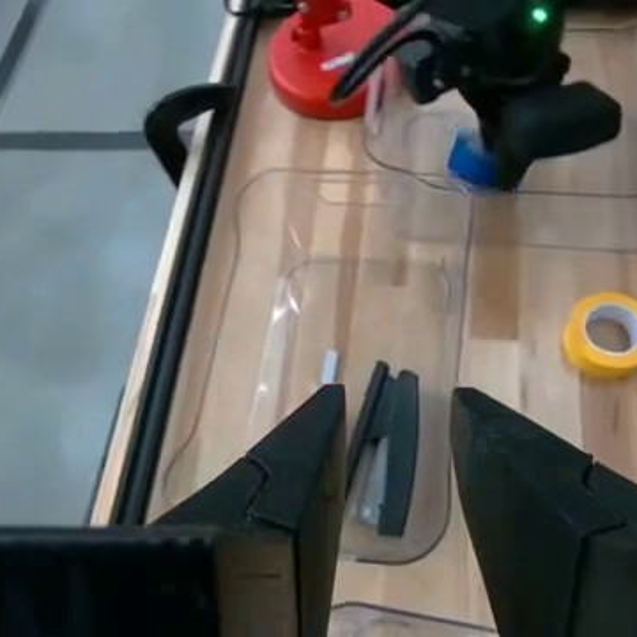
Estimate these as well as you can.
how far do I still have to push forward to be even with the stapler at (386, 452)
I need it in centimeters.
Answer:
25.0
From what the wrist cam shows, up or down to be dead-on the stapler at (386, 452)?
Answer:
down
